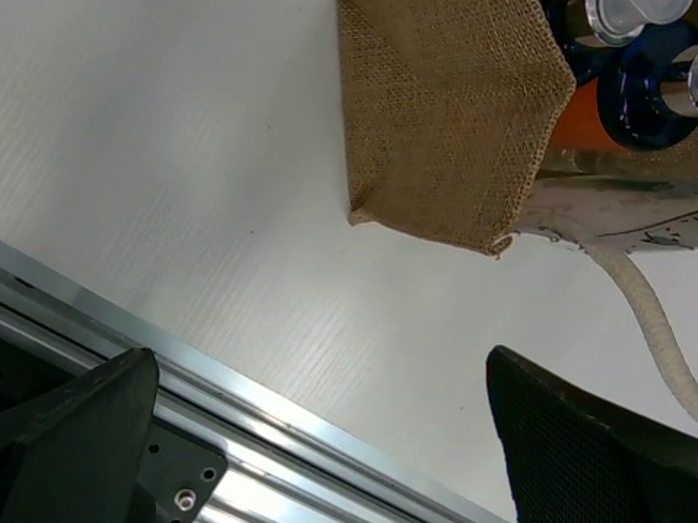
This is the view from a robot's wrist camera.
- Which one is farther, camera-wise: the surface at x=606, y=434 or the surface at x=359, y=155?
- The surface at x=359, y=155, it's more distant.
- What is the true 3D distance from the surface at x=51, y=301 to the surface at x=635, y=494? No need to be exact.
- About 319 mm apart.
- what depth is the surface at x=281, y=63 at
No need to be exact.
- Roughly 332 mm from the viewpoint.
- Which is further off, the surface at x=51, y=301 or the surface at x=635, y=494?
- The surface at x=51, y=301 is further away.
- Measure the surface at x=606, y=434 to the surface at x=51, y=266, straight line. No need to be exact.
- Looks like 307 mm.
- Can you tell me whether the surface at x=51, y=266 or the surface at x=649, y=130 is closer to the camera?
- The surface at x=649, y=130 is closest.
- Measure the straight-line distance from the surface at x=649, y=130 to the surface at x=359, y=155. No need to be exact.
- Roughly 152 mm in a straight line.
